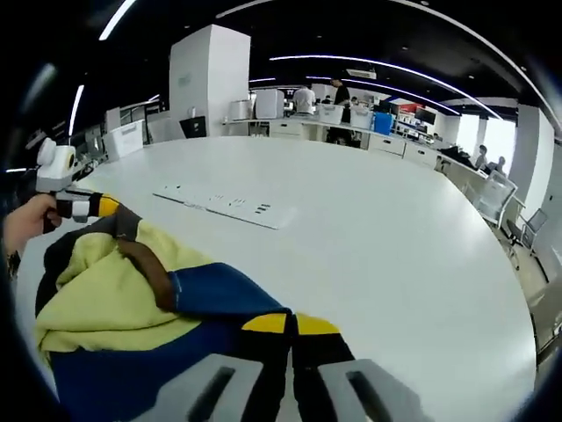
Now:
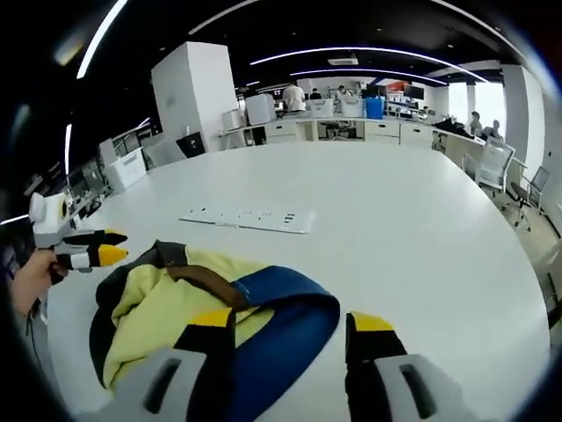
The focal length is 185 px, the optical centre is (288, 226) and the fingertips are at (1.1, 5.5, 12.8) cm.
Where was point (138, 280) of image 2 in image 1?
[84, 249]
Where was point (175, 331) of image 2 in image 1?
[102, 313]
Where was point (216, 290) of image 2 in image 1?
[151, 278]
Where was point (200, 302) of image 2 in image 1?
[134, 289]
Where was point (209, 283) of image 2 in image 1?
[147, 268]
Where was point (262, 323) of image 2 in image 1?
[185, 329]
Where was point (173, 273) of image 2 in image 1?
[122, 248]
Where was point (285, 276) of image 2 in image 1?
[227, 279]
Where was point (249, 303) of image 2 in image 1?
[177, 304]
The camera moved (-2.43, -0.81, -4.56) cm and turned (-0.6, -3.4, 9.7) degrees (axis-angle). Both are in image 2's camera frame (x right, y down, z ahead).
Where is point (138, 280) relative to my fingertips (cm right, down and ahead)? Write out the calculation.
In image 1: (84, 249)
Lens distortion: too large to triangulate
Depth ≈ 17.2 cm
Right of the camera ≈ -19.3 cm
Down from the camera ≈ 6.9 cm
From the fingertips = (right, down, depth) − fingertips = (-19.3, 6.9, 17.2) − (1.1, 5.5, 12.8) = (-20.4, 1.4, 4.4) cm
Between the fingers? no
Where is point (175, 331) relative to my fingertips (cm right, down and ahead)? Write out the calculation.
In image 1: (102, 313)
Lens distortion: too large to triangulate
Depth ≈ 14.5 cm
Right of the camera ≈ -12.0 cm
Down from the camera ≈ 11.2 cm
From the fingertips = (right, down, depth) − fingertips = (-12.0, 11.2, 14.5) − (1.1, 5.5, 12.8) = (-13.1, 5.7, 1.7) cm
Between the fingers? no
